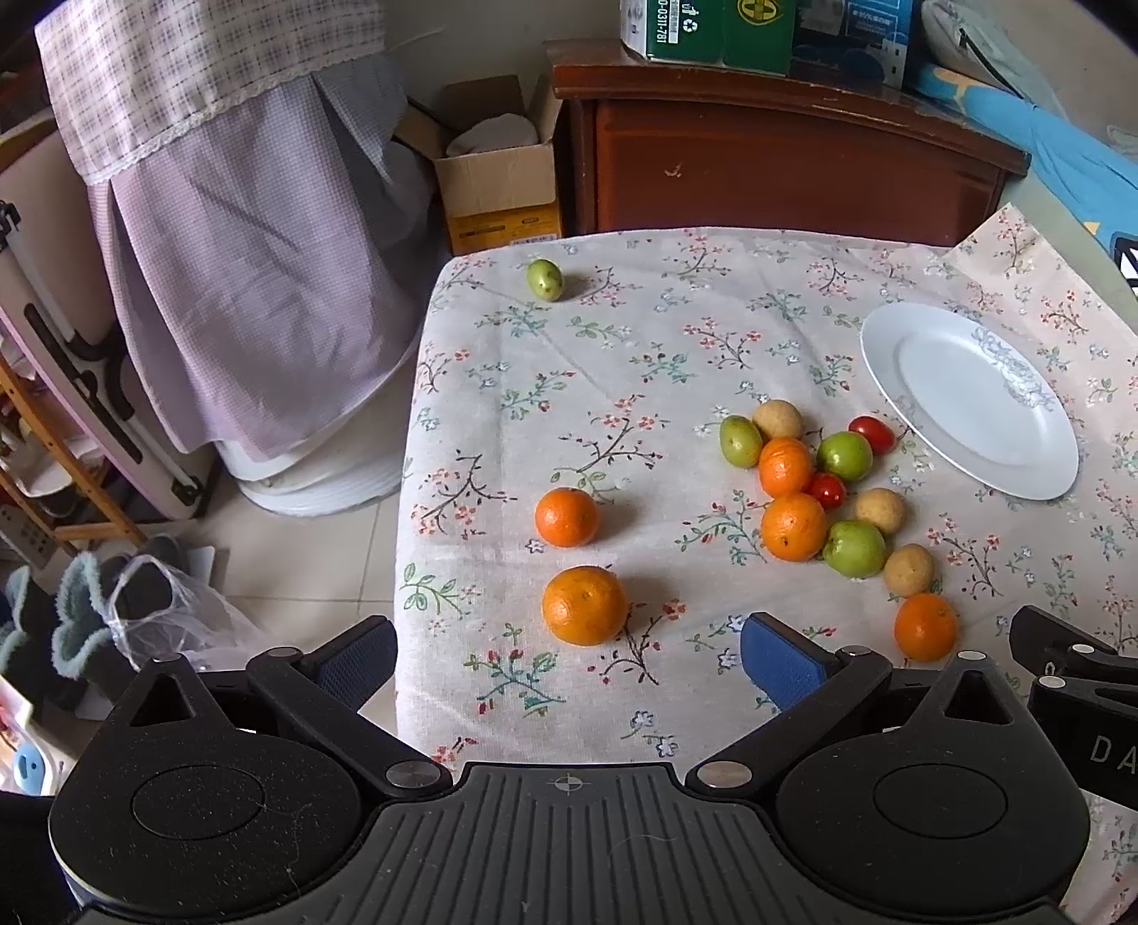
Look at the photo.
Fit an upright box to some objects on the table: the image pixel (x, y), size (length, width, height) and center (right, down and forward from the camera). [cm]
1. orange fruit: [926, 625]; [3.4, 2.6, 2.5]; [16.2, 7.6, 19.6] cm
2. orange fruit: [582, 605]; [3.2, 2.8, 2.8]; [0.7, 6.1, 21.3] cm
3. brown round fruit: [910, 571]; [2.2, 2.1, 2.3]; [16.3, 5.4, 21.7] cm
4. green fruit: [854, 549]; [3.2, 2.1, 2.3]; [13.5, 4.3, 22.7] cm
5. orange fruit: [794, 526]; [2.8, 2.3, 2.9]; [10.4, 3.3, 23.3] cm
6. brown round fruit: [885, 509]; [2.8, 2.0, 2.2]; [15.9, 2.6, 24.1] cm
7. orange fruit: [564, 516]; [2.8, 2.0, 2.4]; [-0.1, 2.9, 24.4] cm
8. green fruit: [848, 455]; [2.9, 2.3, 2.3]; [14.9, 0.0, 26.3] cm
9. green fruit: [741, 441]; [2.4, 2.1, 1.9]; [9.2, -1.0, 27.6] cm

